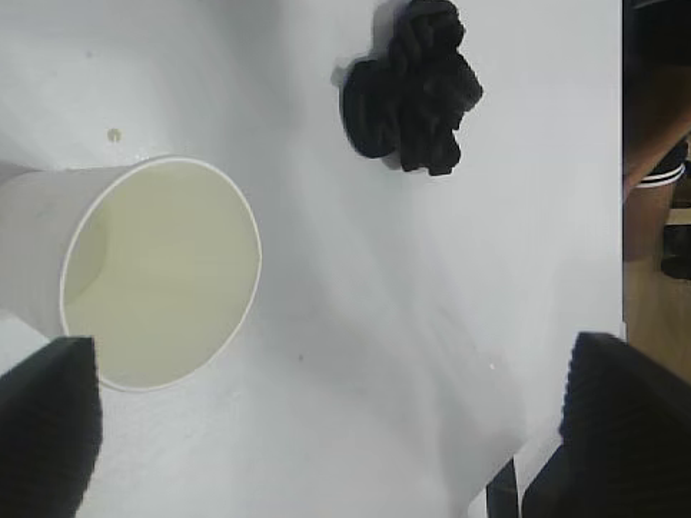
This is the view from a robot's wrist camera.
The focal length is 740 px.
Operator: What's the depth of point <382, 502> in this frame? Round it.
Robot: 47 cm
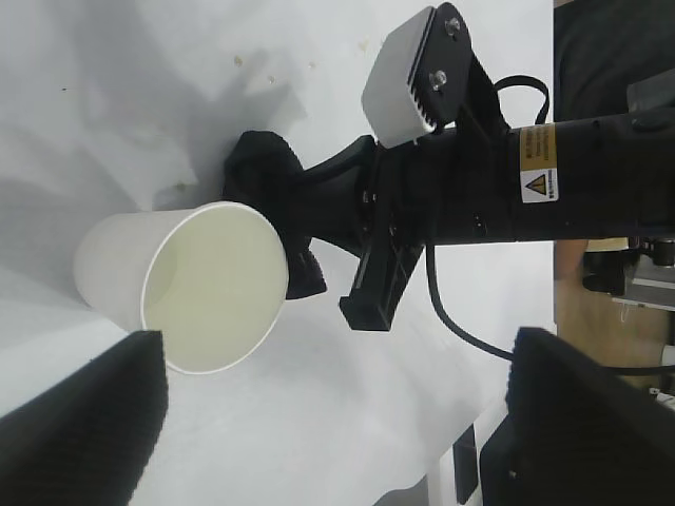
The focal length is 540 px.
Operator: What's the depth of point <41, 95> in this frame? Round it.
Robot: 23 cm
